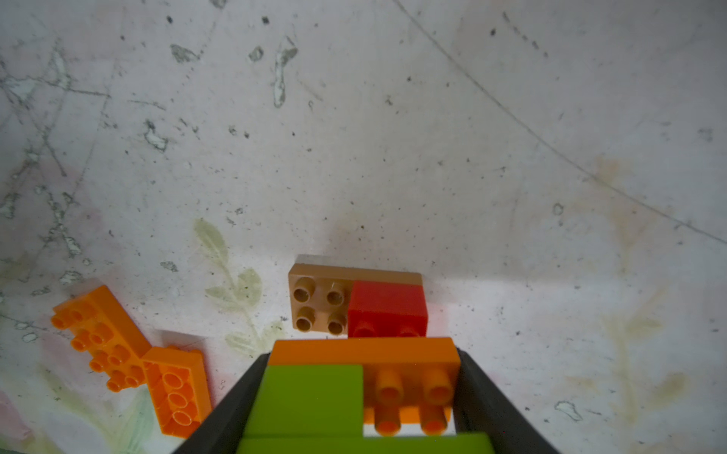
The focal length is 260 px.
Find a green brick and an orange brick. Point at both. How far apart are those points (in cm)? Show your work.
Green brick: at (309, 401), depth ~ 7.3 cm
Orange brick: at (104, 330), depth ~ 14.8 cm
Gap across the image ~ 13.5 cm
Depth gap = 14.8 - 7.3 = 7.5 cm
Total distance = sqrt(gap across the image**2 + depth gap**2) = sqrt(13.5**2 + 7.5**2) = 15.4 cm
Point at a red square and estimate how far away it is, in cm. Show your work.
Position in the image: (387, 308)
Edge pixels: (348, 309), (426, 309)
Size in the image = 426 - 348 = 78 px
Real size ~ 3.1 cm
Distance = focal length * real size / size in the image = 260 * 3.1 / 78 = 10.3 cm
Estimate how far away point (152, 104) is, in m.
0.111
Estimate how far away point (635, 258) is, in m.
0.110
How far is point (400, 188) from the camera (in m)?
0.111
